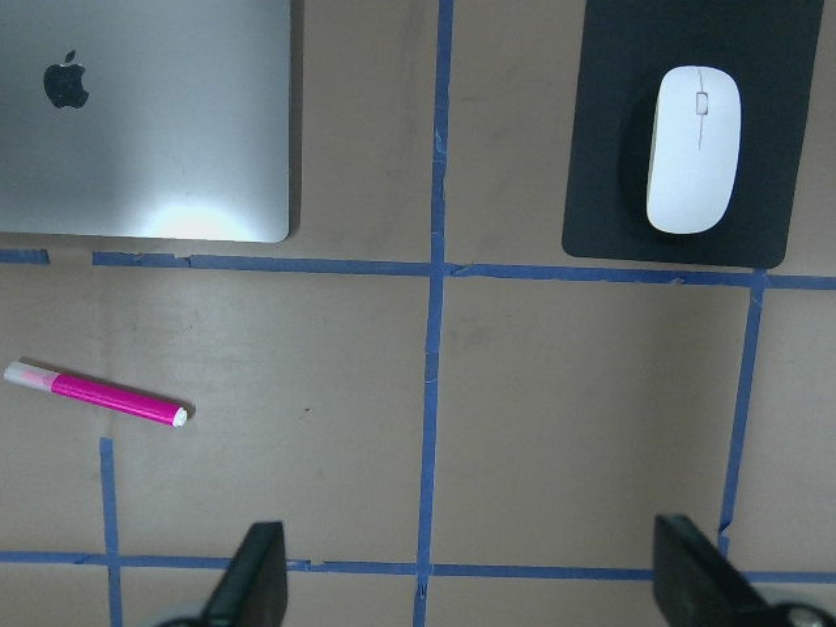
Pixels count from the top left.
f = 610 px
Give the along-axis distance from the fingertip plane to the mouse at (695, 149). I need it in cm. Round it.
Approx. 27 cm.
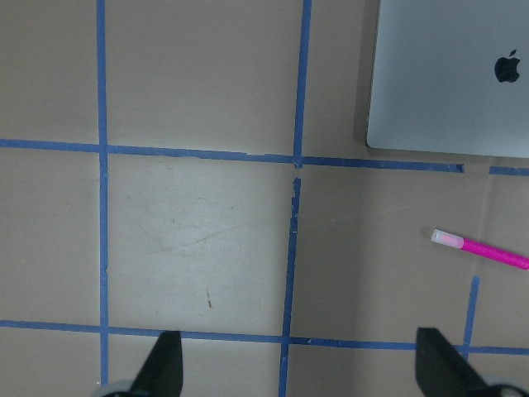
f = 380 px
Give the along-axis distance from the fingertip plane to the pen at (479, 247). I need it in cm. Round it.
Approx. 32 cm.
